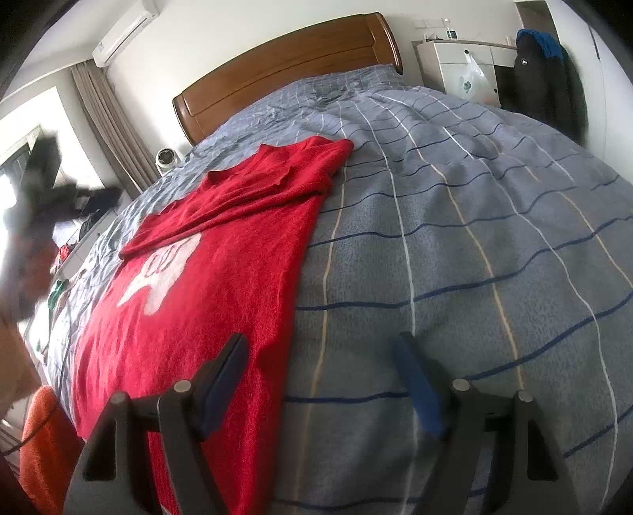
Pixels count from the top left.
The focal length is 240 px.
The spot at pixel [361, 251] is at a depth of 15 centimetres.
Behind the spot at pixel [323, 145], at a greater camera distance, sits the spot at pixel [214, 140], by 101 centimetres.
The offset in depth of the spot at pixel [359, 239] relative to the spot at pixel [425, 411] is 9 centimetres.
The distance between the lens and the spot at pixel [206, 213] is 26 centimetres.
Looking through the camera, the spot at pixel [249, 441] is about 9 centimetres away.
